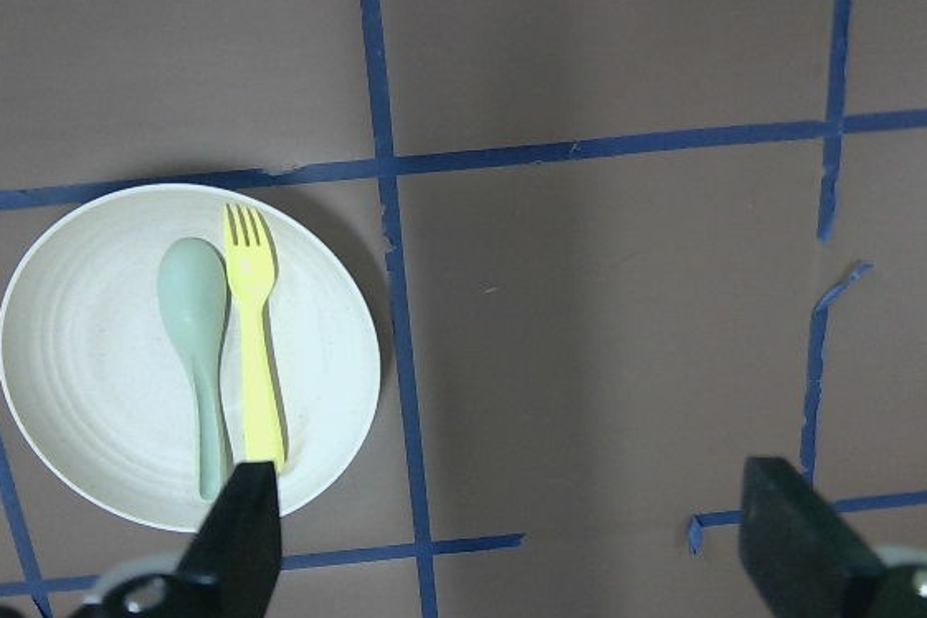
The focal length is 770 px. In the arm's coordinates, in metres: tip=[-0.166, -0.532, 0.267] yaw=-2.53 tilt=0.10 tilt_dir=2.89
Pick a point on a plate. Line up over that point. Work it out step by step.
Plate: at (85, 367)
Where the gripper would land: (451, 223)
Gap right in the image ≈ -0.207 m
Gap up in the image ≈ -0.077 m
Image right, in the arm's axes = (cos(yaw), sin(yaw)) = (cos(-2.53), sin(-2.53)) = (-0.819, -0.574)
Image up, in the arm's axes = (-sin(yaw), cos(yaw)) = (0.574, -0.819)
Move = gap right · image right + gap up · image up = -0.207 · (-0.819, -0.574) + (-0.077) · (0.574, -0.819) = (0.125, 0.182) m
New position = tip + move = (-0.166, -0.532) + (0.125, 0.182) = (-0.041, -0.350) m
Distance to move = √(0.125² + 0.182²) = 0.221 m
Already lined up (within 0.02 m)? 0.221 ≥ 0.02, so no
